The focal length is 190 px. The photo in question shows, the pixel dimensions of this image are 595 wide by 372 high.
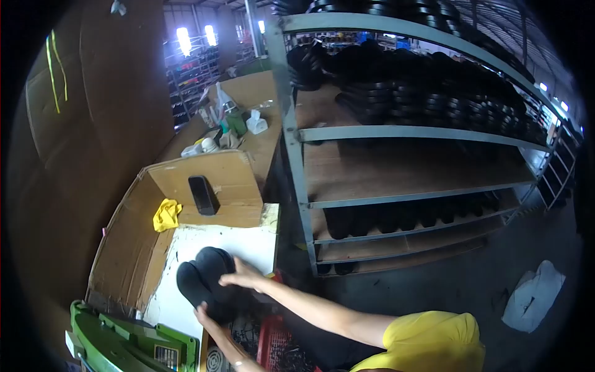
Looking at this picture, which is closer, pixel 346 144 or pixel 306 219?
pixel 306 219

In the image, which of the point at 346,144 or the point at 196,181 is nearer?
the point at 196,181

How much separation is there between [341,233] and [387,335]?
521mm

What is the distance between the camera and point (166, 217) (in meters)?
0.685

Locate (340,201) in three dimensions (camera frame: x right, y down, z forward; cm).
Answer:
(12.2, 3.1, 54.7)

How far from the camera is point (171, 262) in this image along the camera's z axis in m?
0.591

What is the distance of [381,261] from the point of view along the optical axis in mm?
1021

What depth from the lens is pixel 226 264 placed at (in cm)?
46.9

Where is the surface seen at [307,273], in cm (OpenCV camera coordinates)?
(6.6, 60.4, 129.8)

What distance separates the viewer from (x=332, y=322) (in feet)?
1.143

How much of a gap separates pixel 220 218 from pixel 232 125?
0.671 m

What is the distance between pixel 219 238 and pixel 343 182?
0.479m

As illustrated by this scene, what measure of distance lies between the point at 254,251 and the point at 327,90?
59.6cm

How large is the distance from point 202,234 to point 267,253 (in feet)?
0.936

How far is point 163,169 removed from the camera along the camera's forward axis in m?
0.622

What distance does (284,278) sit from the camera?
129.2 centimetres

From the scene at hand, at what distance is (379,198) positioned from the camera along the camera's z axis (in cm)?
53.1

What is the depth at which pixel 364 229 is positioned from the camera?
72.4cm

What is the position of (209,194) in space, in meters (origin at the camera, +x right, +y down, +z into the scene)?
(-0.327, 0.012, 0.652)

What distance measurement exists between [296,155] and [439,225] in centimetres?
77.2
